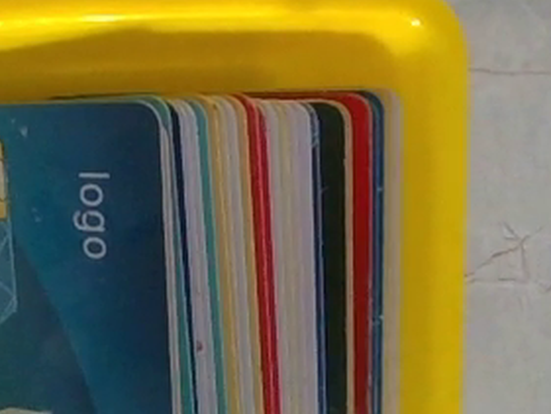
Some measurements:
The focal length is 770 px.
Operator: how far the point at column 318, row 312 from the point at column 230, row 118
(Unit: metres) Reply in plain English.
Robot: roughly 0.030 metres
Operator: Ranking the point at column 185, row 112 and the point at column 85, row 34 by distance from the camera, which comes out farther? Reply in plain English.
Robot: the point at column 85, row 34
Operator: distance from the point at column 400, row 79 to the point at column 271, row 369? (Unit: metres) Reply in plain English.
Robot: 0.067 metres
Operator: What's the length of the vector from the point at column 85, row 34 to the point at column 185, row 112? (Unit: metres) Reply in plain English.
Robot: 0.038 metres
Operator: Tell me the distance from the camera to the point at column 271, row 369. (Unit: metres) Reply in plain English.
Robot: The point at column 271, row 369 sits about 0.103 metres away.
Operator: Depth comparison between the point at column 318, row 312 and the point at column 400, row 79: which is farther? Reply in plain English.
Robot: My answer is the point at column 400, row 79.
